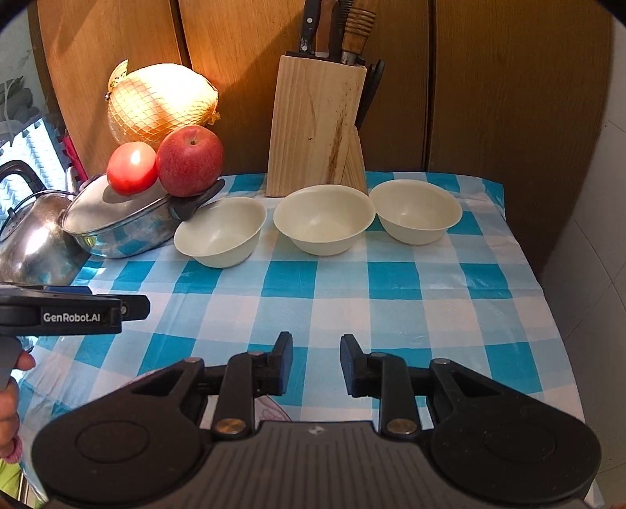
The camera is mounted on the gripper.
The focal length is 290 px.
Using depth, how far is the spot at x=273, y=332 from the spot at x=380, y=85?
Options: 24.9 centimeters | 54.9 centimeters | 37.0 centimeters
37.0 centimeters
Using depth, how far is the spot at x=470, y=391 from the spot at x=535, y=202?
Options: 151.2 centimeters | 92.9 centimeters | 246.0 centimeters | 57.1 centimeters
57.1 centimeters
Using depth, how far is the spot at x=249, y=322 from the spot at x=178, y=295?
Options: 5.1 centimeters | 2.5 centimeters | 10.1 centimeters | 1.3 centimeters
10.1 centimeters
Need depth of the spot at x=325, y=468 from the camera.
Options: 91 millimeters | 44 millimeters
44 millimeters
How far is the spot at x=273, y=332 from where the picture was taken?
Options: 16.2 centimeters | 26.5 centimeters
26.5 centimeters
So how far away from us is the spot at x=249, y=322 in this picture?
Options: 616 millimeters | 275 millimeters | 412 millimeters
275 millimeters
